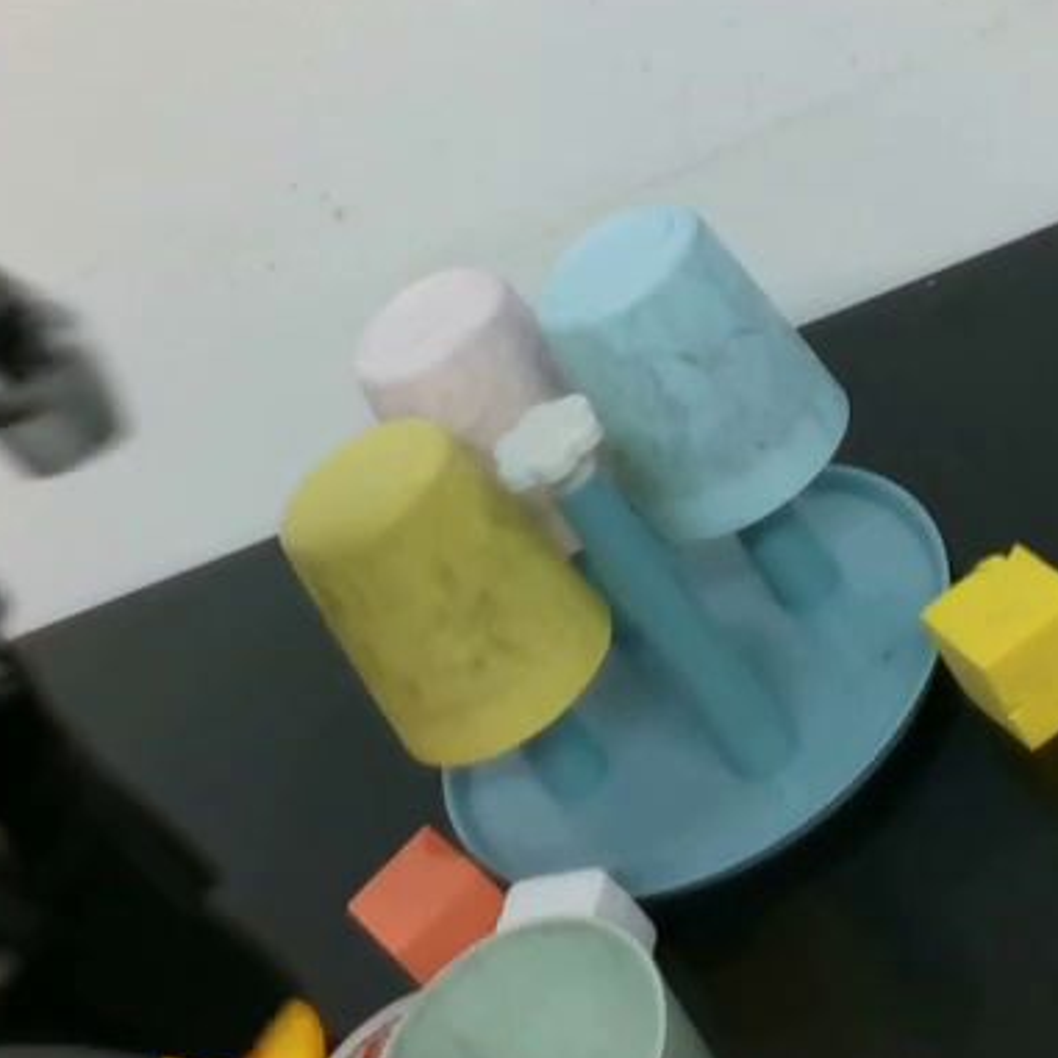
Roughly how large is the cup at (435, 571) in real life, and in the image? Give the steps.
Actual span ≈ 8.3 cm
Edge pixels: (350, 443), (541, 730)
Span in the image = √((541 - 350)² + (730 - 443)²) = 345 px
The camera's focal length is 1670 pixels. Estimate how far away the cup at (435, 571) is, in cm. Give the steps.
Distance = focal length × actual span / span in the image = 1670 × 8.3 / 345 = 40.2 cm
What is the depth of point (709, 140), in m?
0.53
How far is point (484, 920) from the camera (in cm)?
42.5
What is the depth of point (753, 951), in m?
0.40
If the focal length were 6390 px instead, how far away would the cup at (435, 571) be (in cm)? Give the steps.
Distance = focal length × actual span / span in the image = 6390 × 8.3 / 345 = 153.7 cm
